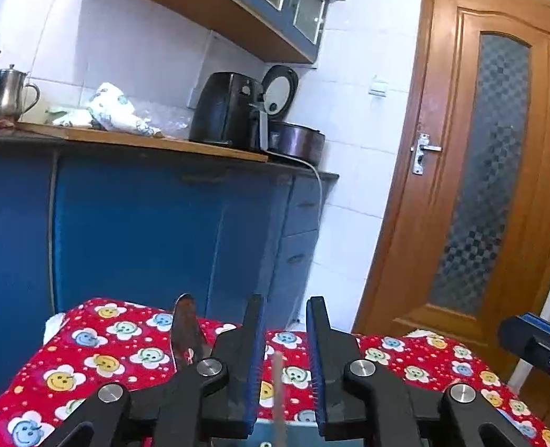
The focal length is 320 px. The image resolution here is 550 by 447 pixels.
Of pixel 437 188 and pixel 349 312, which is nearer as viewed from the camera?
pixel 437 188

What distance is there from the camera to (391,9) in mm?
1281

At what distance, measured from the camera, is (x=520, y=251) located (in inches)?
43.78

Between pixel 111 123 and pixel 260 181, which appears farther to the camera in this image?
pixel 260 181

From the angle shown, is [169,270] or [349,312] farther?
[349,312]

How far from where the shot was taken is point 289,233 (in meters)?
1.28

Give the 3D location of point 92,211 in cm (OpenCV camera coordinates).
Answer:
(-32.8, -2.1, 52.0)

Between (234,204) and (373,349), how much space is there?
600mm

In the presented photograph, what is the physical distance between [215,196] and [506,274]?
48.95 inches

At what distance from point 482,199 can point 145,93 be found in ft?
4.67

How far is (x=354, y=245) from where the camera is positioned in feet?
4.91

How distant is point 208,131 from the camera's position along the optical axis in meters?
1.10

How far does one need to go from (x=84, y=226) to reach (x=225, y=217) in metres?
0.43

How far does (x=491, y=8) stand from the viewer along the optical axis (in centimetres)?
102.3

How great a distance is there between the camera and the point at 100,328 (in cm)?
32.7

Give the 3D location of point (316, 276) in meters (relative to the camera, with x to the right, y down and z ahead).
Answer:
(0.207, 0.266, 1.597)

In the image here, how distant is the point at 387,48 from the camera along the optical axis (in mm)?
1322

